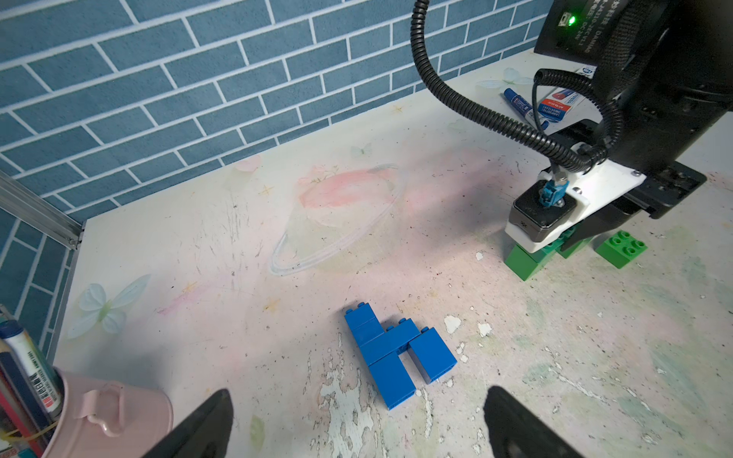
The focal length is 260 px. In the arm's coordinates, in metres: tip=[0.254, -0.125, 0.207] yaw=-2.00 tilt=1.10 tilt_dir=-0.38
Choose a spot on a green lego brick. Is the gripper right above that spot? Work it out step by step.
Green lego brick: pixel (619, 250)
Where the gripper would land: (377, 425)
Offset right in the picture ≈ 0.294 m
Offset up in the picture ≈ 0.160 m
Picture right, in the arm's axes = (cos(yaw), sin(yaw)) = (cos(-2.00), sin(-2.00)) = (-0.416, -0.909)
Picture up, in the arm's axes = (-sin(yaw), cos(yaw)) = (0.909, -0.416)
Move = offset right × picture right + offset up × picture up = 0.294 × (-0.416, -0.909) + 0.160 × (0.909, -0.416) = (0.023, -0.334) m
Goal = tip + move = (0.254, -0.125) + (0.023, -0.334) = (0.277, -0.459) m
Distance to move = √(0.023² + (-0.334)²) = 0.335 m
Lined up (within 0.02 m)? 0.335 ≥ 0.02, so no
